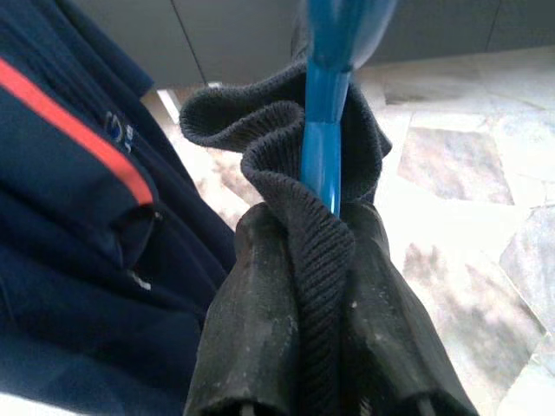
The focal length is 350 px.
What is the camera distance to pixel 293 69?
8.2 cm

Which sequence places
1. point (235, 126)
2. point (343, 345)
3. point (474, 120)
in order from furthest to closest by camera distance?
1. point (474, 120)
2. point (235, 126)
3. point (343, 345)

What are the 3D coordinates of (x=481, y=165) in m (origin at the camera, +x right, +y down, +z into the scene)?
(0.548, -0.118, 0.925)

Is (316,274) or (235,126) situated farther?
(235,126)

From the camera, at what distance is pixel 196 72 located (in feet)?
3.24

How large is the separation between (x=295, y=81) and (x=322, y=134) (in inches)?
0.81

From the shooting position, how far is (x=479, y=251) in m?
0.80

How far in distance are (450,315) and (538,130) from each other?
609 millimetres

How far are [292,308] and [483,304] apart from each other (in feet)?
2.70

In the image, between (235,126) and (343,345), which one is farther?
(235,126)

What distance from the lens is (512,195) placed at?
0.86 m

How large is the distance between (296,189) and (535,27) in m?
1.06

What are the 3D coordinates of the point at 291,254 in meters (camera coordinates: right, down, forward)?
(0.003, 0.008, 0.065)

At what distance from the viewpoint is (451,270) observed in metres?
0.78

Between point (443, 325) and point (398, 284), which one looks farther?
point (443, 325)

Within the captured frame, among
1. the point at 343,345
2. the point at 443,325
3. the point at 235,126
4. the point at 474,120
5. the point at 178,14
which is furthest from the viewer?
the point at 474,120

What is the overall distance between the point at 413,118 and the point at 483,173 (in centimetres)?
27.3

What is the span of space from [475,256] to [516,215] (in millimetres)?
157

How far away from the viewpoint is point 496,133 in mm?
971

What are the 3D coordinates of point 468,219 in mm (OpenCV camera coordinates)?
(470, 24, 848)

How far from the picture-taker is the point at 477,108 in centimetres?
103.6

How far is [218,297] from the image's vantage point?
2.50 inches

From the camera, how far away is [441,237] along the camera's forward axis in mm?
835
